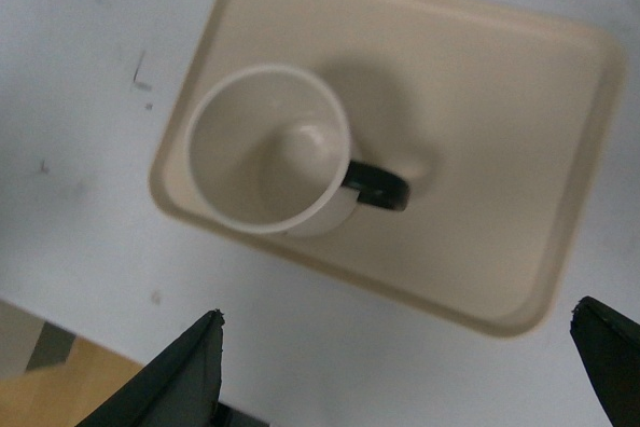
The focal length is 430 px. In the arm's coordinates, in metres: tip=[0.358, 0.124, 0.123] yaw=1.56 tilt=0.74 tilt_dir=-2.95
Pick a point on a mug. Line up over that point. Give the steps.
Mug: pixel (272, 152)
Where the gripper would land: (406, 306)
Gap right in the image ≈ -0.101 m
Gap up in the image ≈ 0.114 m
Image right, in the arm's axes = (cos(yaw), sin(yaw)) = (cos(1.56), sin(1.56)) = (0.011, 1.000)
Image up, in the arm's axes = (-sin(yaw), cos(yaw)) = (-1.000, 0.011)
Move = gap right × image right + gap up × image up = -0.101 × (0.011, 1.000) + 0.114 × (-1.000, 0.011) = (-0.115, -0.100) m
Target = tip + move = (0.358, 0.124) + (-0.115, -0.100) = (0.243, 0.024) m
Distance to move = √((-0.115)² + (-0.100)²) = 0.152 m
Lined up to begin with (within 0.02 m)? 0.152 ≥ 0.02, so no
